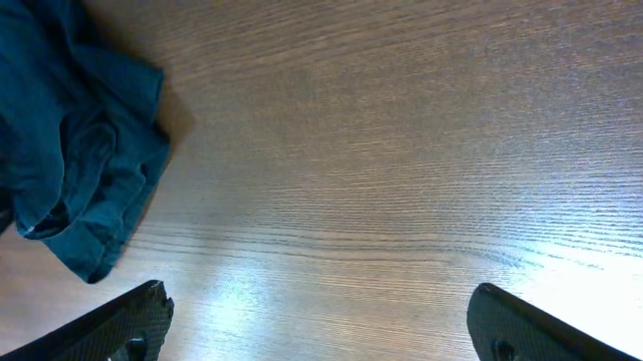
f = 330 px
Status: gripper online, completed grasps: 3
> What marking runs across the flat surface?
Fine streaks of grain
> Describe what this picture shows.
A crumpled dark blue cloth lies at the left of a mostly bare brown wood-grain surface, with two black gripper fingers at the bottom corners.
> Is the spot at pixel (78, 238) more than 20 inches from where the picture was taken?
Nope.
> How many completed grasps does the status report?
3 grasps
> What distance separates the navy garment at (81, 170) from the camera, in inches? No need to be exact.
13 inches.
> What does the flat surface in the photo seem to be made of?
It seems to be made of wood or a wood-look laminate.
